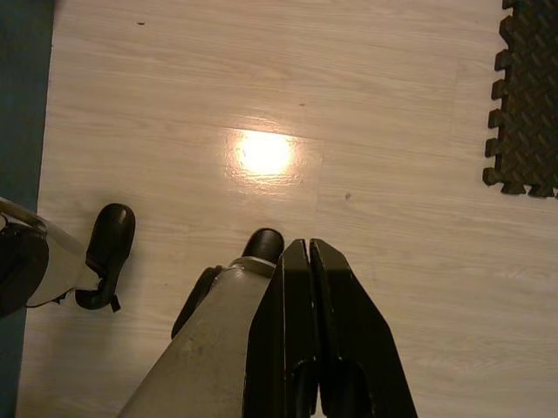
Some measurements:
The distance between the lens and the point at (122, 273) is 64.1 cm.
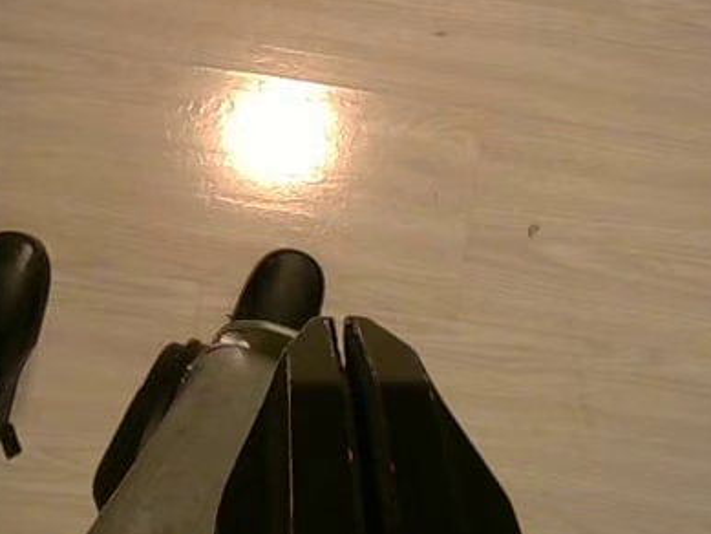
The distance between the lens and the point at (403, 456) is 7.5 cm.
